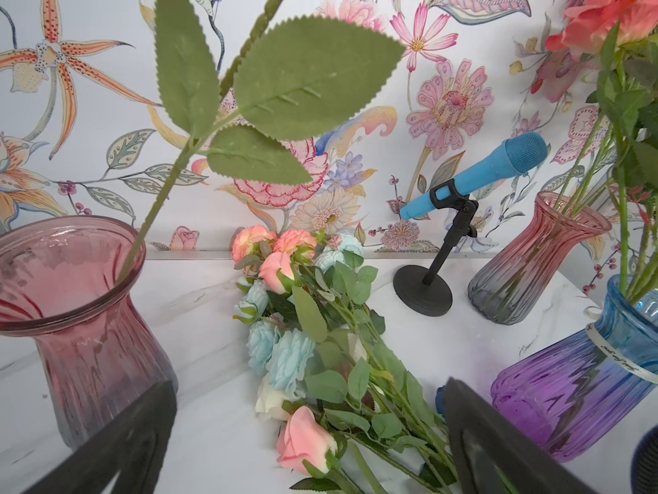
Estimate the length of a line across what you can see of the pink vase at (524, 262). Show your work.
Real span ≈ 20.3 cm
Edge pixels: (478, 310), (568, 217)
Span in pixels = √((568 − 478)² + (310 − 217)²) = 129 px
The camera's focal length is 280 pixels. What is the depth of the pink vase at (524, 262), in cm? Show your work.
Depth = focal length × real span ÷ span in pixels = 280 × 20.3 ÷ 129 = 44.1 cm
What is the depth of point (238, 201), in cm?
49.1
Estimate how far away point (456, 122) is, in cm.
48.0
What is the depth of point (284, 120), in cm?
12.6
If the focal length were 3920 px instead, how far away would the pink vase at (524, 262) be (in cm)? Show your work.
Depth = focal length × real span ÷ span in pixels = 3920 × 20.3 ÷ 129 = 616.9 cm
